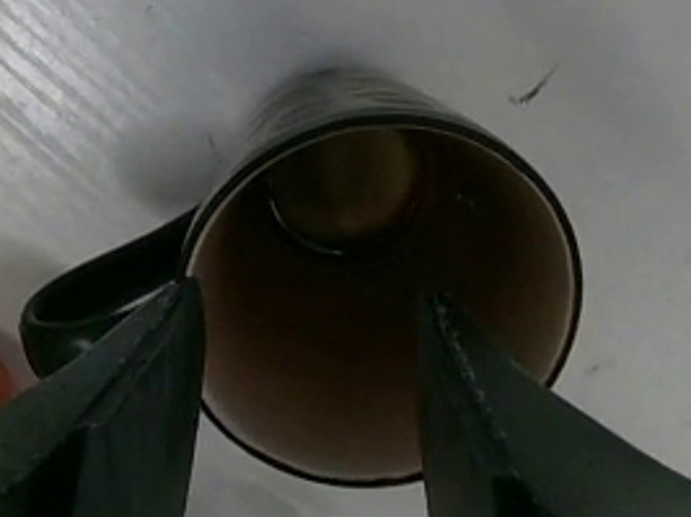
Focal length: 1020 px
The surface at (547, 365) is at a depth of eighteen centimetres.
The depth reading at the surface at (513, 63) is twenty-four centimetres.
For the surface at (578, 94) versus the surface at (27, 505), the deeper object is the surface at (578, 94).
